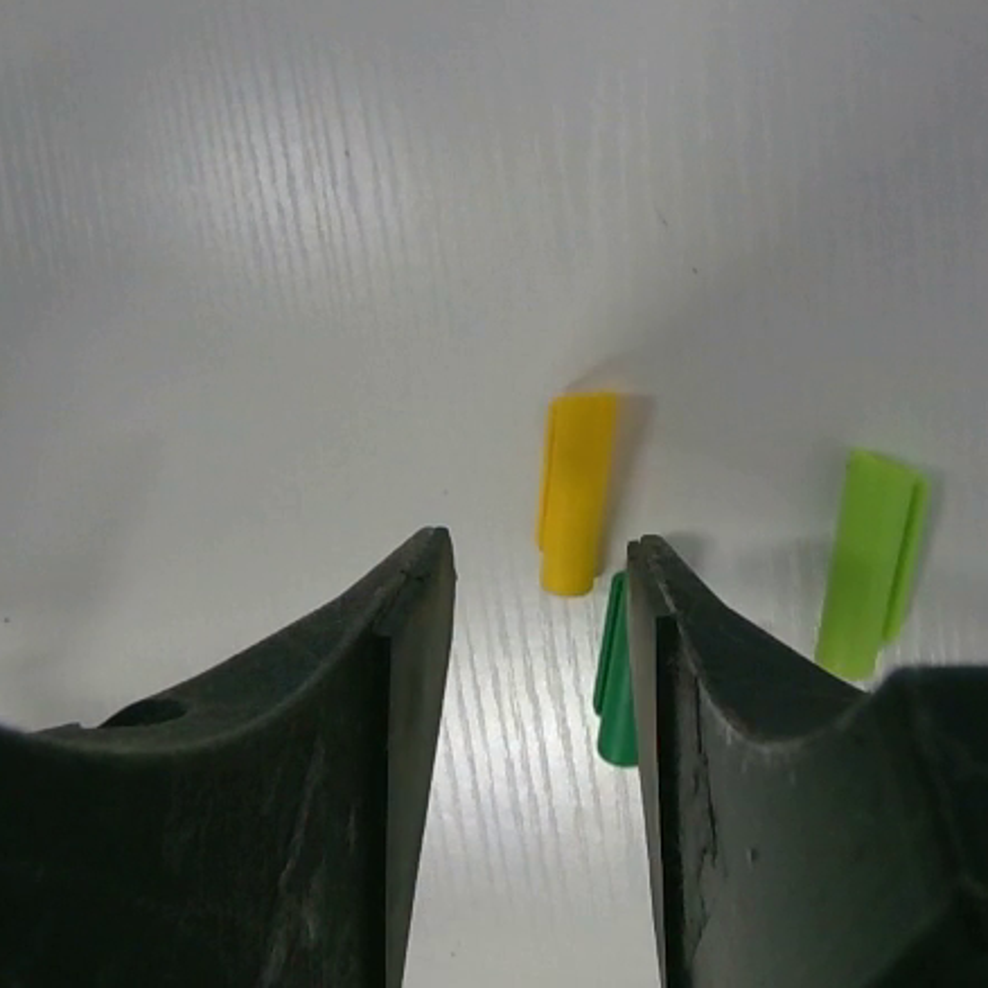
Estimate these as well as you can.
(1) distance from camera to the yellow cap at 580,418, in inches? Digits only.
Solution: 6.7
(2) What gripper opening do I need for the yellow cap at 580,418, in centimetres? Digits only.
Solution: 1.3
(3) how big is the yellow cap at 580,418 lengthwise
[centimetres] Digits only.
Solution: 4.1
